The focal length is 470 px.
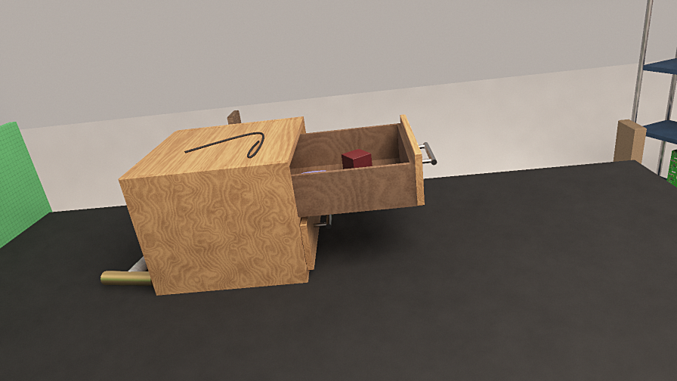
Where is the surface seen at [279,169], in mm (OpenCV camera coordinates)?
(-95, -34, 764)

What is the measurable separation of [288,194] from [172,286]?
291 mm

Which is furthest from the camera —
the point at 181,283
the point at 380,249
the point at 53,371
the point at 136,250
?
the point at 136,250

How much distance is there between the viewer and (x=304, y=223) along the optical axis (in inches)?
32.66

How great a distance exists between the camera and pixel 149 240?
2.703ft

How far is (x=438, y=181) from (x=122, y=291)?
0.766 m

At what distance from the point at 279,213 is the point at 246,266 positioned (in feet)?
0.410

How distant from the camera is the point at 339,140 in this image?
39.90 inches

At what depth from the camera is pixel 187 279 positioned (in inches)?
33.65

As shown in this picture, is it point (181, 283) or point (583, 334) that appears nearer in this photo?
point (583, 334)

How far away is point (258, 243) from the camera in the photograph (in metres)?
0.821

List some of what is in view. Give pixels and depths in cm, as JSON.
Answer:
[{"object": "block", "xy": [357, 159], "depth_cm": 92.9}]

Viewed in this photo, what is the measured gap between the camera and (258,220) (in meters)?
0.803

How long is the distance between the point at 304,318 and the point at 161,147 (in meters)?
0.450

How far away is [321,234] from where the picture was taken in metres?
1.010

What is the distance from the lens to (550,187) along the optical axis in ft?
3.575

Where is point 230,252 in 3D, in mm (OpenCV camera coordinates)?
(-192, 109, 829)

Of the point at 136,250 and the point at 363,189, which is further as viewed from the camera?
the point at 136,250
